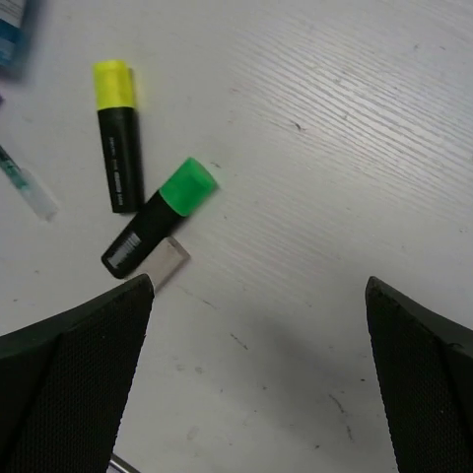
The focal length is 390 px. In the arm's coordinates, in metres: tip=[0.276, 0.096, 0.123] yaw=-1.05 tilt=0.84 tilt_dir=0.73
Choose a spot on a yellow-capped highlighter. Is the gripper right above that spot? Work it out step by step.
Yellow-capped highlighter: at (112, 74)
Where the gripper would land: (304, 255)
Gap right in the picture ~ -0.131 m
Gap up in the picture ~ 0.124 m
Picture right, in the arm's axes = (cos(yaw), sin(yaw)) = (cos(-1.05), sin(-1.05)) = (0.498, -0.867)
Picture up, in the arm's axes = (-sin(yaw), cos(yaw)) = (0.867, 0.498)
Move = gap right * picture right + gap up * picture up = -0.131 * (0.498, -0.867) + 0.124 * (0.867, 0.498) = (0.042, 0.175) m
Target = tip + move = (0.276, 0.096) + (0.042, 0.175) = (0.318, 0.271) m
Distance to move = sqrt(0.042**2 + 0.175**2) = 0.180 m
Lined up (within 0.02 m)? 0.180 >= 0.02, so no
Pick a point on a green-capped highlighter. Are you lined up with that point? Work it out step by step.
Green-capped highlighter: at (191, 184)
Where the gripper would land: (304, 255)
Gap right in the picture ~ -0.074 m
Gap up in the picture ~ 0.047 m
Picture right, in the arm's axes = (cos(yaw), sin(yaw)) = (cos(-1.05), sin(-1.05)) = (0.498, -0.867)
Picture up, in the arm's axes = (-sin(yaw), cos(yaw)) = (0.867, 0.498)
Move = gap right * picture right + gap up * picture up = -0.074 * (0.498, -0.867) + 0.047 * (0.867, 0.498) = (0.004, 0.088) m
Target = tip + move = (0.276, 0.096) + (0.004, 0.088) = (0.280, 0.184) m
Distance to move = sqrt(0.004**2 + 0.088**2) = 0.088 m
Lined up (within 0.02 m)? 0.088 >= 0.02, so no
